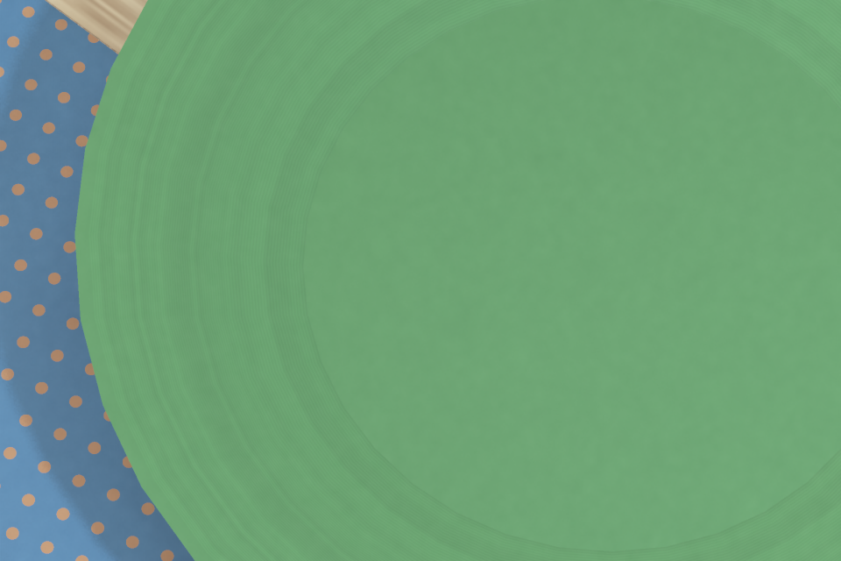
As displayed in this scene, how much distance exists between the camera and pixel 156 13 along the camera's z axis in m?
0.827

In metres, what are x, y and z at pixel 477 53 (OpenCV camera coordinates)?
(0.013, -0.052, 0.846)

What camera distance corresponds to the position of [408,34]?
84.6 cm

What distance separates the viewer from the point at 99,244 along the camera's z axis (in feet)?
2.647

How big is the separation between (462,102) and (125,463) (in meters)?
0.114

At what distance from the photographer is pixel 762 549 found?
31.46 inches

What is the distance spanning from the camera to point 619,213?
83.1 cm

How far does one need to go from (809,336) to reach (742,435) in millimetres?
28

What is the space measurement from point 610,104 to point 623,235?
3.2cm

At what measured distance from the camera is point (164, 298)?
2.653 ft

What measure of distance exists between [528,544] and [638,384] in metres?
0.045

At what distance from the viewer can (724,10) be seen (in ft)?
2.789

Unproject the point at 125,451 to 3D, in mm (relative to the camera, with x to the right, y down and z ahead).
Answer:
(-63, 37, 788)

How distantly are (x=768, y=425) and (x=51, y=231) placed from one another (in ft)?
0.548

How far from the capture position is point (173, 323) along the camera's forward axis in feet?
2.648

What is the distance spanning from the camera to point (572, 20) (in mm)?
849

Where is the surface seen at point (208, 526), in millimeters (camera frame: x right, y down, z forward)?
(-45, 52, 784)

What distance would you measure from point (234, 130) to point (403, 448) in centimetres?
8.3
